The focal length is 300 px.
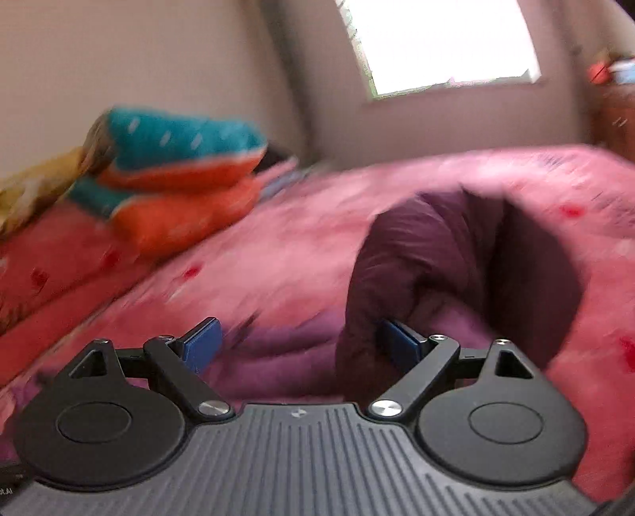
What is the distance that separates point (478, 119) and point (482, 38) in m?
0.64

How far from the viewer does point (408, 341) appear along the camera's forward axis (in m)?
0.10

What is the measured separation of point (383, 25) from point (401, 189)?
1636mm

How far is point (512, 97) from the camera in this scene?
142.2 centimetres

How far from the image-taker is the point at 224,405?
0.205 feet

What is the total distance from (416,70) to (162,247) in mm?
1973

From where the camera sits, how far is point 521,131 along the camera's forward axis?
1507 mm

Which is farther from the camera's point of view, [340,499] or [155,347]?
[155,347]

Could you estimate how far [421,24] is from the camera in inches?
56.58

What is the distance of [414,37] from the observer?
1516 mm

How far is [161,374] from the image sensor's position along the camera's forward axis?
0.232 feet

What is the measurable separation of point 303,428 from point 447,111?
2.14 meters

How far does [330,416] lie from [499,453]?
38 millimetres

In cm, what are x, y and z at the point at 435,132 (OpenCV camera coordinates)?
(79.4, -93.3, 178.4)

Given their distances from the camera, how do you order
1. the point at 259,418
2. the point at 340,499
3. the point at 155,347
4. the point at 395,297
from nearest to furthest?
the point at 340,499, the point at 259,418, the point at 155,347, the point at 395,297

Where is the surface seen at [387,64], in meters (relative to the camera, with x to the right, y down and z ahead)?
(0.472, -1.452, 1.704)

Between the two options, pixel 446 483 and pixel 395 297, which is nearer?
pixel 446 483

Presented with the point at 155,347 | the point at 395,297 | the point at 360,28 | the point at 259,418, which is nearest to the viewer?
the point at 259,418

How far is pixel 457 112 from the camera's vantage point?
165.2 cm

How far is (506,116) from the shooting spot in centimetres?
151.1

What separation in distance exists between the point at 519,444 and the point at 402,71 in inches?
88.40

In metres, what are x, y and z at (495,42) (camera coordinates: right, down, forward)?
(1.196, -1.537, 1.293)

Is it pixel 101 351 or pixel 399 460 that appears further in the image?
pixel 101 351
